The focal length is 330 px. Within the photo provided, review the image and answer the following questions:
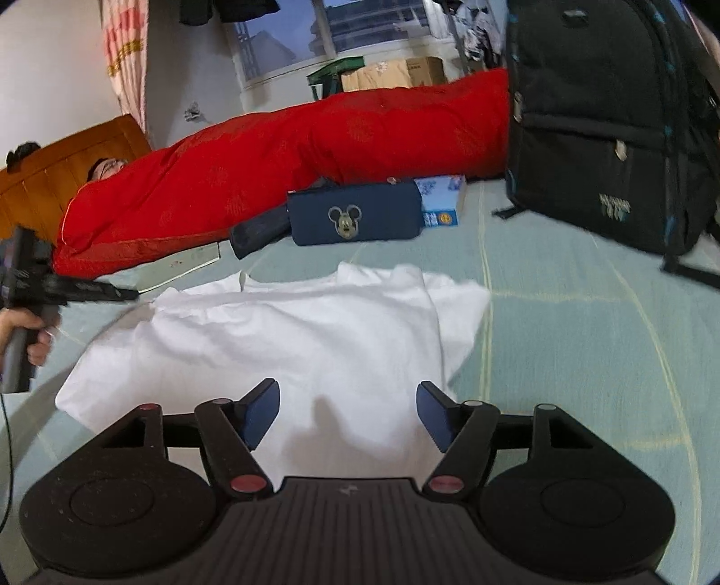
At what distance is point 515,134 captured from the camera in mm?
409

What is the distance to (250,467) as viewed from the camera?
0.063m

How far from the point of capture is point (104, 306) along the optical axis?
524 mm

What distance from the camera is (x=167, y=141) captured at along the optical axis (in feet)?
5.390

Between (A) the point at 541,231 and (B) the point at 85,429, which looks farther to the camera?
(A) the point at 541,231

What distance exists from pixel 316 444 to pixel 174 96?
90.46 inches

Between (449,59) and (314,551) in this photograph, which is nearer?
(314,551)

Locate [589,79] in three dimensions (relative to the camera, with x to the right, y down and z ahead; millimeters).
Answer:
(299, -285, 258)

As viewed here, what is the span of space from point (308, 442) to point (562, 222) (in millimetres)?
418

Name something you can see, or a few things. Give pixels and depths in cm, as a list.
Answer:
- red quilt (288, 166): 58.2 cm
- black backpack (603, 121): 27.1 cm
- navy pouch (355, 218): 44.3 cm
- pale green bed cover (585, 360): 19.8 cm
- white shirt (288, 346): 27.2 cm

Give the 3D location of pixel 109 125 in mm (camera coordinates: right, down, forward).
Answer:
(-1185, -914, 1164)

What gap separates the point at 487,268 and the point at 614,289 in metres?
0.138

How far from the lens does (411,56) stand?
1718 millimetres

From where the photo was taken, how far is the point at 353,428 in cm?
20.4

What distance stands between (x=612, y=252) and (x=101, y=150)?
1.834m

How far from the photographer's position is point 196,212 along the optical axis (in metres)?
0.628

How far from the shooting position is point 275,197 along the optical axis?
591mm

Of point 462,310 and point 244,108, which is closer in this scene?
point 462,310
